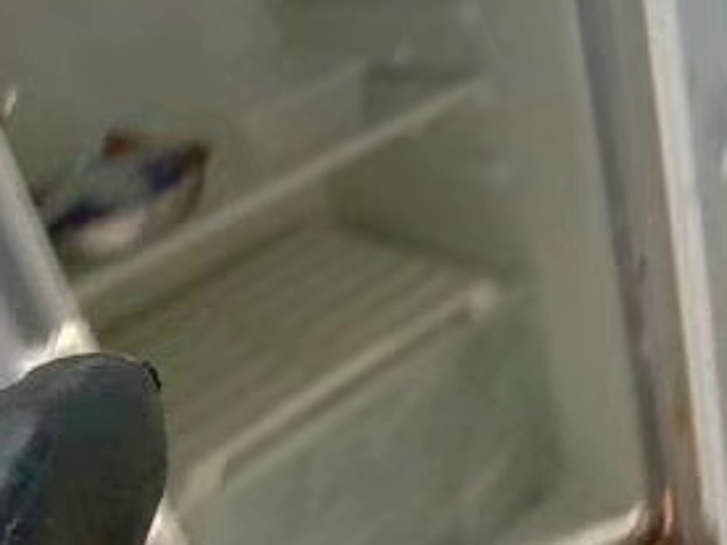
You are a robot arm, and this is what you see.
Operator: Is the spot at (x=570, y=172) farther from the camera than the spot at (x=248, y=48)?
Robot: no
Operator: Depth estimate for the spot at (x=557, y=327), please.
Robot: roughly 0.840 m
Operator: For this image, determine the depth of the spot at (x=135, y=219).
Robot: roughly 0.628 m
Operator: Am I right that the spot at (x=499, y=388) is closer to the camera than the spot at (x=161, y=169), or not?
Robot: no
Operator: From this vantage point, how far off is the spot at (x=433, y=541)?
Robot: roughly 0.850 m
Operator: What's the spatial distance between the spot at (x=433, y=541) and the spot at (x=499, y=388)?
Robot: roughly 0.135 m
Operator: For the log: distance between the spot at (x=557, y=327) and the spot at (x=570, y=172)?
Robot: roughly 0.144 m
